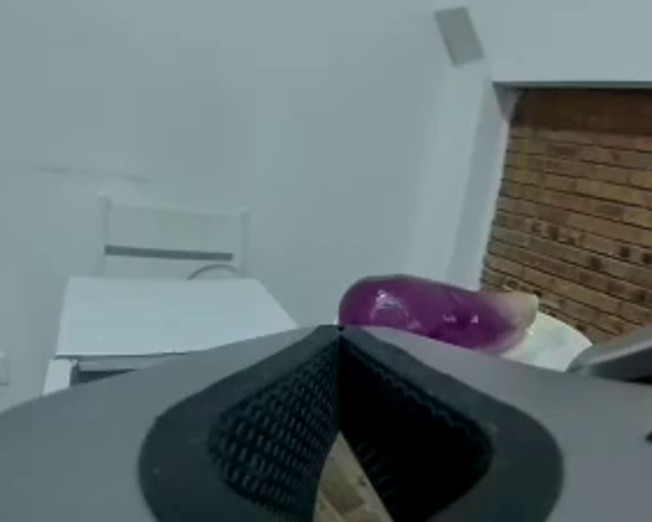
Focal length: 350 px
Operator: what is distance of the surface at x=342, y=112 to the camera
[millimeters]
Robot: 946
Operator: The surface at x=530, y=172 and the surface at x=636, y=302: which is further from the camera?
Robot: surface at x=530, y=172
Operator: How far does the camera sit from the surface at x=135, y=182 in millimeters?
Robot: 732
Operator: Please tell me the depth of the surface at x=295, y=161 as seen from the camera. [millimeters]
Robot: 927
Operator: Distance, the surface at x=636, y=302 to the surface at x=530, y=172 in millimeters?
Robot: 580
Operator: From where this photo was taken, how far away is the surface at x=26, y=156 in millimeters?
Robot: 590
